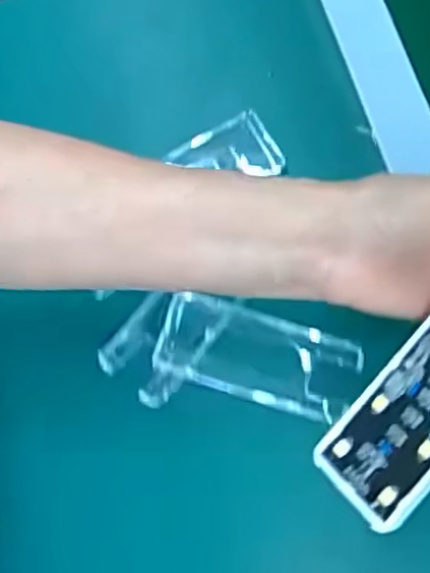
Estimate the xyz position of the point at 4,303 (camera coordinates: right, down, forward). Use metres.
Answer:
(-0.120, 0.007, 0.434)

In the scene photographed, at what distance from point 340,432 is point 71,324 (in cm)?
19.0

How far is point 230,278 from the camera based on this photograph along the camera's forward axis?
0.296 metres

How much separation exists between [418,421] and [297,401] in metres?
0.104

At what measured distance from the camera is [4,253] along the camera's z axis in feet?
0.979

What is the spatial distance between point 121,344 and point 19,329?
66 millimetres

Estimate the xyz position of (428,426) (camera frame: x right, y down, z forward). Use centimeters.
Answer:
(9.1, 5.9, 29.2)

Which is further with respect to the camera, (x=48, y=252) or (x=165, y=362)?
(x=165, y=362)

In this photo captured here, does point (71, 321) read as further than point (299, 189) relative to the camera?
Yes

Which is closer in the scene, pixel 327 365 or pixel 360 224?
pixel 360 224

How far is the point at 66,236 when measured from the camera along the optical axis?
0.292m

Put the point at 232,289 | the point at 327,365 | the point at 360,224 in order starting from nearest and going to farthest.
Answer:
the point at 360,224 → the point at 232,289 → the point at 327,365

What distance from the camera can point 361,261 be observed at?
0.914 feet

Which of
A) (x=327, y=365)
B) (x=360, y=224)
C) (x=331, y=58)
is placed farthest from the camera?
(x=331, y=58)

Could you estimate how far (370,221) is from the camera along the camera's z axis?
0.268m

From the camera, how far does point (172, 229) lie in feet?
0.936

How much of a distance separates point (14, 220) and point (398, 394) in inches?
6.91

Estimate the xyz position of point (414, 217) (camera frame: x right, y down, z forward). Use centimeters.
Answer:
(7.9, -2.7, 26.5)

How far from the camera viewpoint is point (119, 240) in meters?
0.290

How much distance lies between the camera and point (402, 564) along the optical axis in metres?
0.398

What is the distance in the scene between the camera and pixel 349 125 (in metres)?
0.417

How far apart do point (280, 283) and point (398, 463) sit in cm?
9.0
